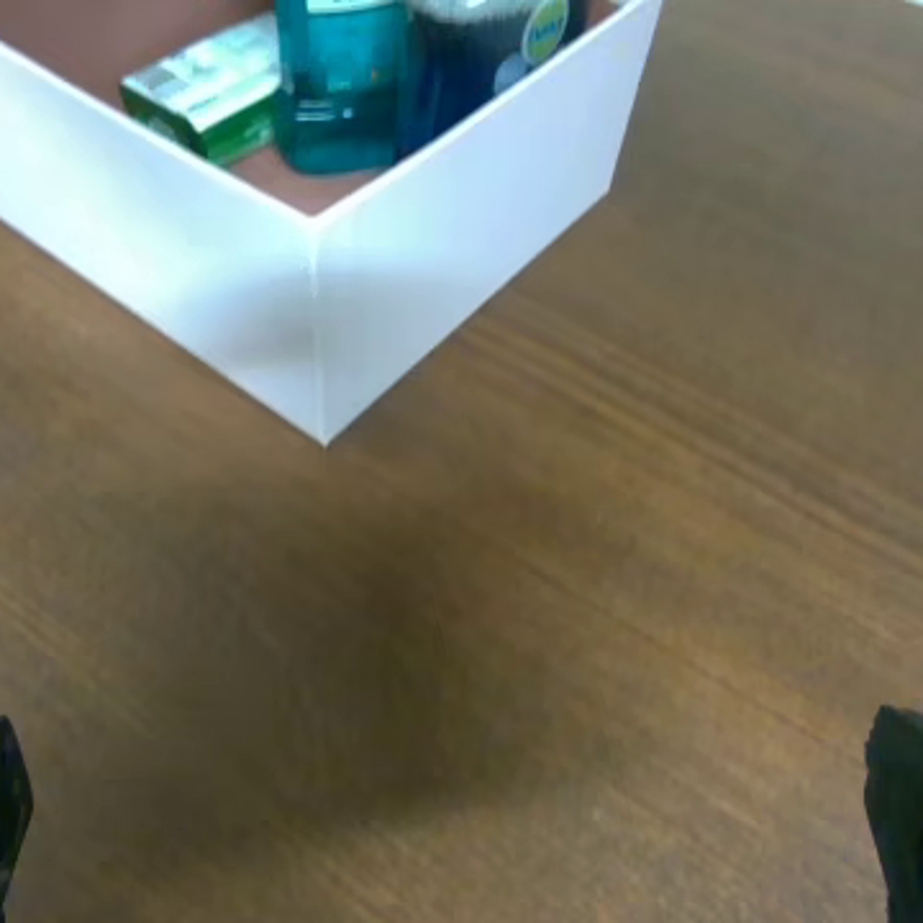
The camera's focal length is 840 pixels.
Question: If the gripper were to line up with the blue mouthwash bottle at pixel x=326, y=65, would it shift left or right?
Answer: Left

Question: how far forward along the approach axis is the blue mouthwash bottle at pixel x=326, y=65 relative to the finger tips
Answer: ~11.4 in

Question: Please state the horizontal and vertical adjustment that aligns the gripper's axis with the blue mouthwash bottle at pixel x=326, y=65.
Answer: Left: 1.6 in, then up: 3.0 in

